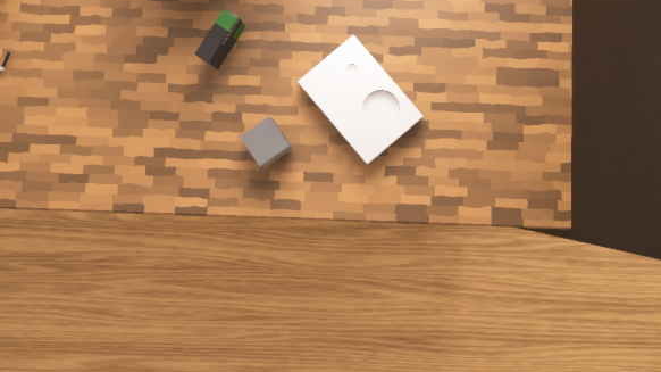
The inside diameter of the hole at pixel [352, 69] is 0.011 m.
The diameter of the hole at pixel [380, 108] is 0.036 m.
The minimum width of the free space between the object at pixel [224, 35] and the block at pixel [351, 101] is 0.076 m.
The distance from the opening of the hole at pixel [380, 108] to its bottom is 0.006 m.
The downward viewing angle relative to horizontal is 87°.
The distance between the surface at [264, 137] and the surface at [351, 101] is 0.089 m.
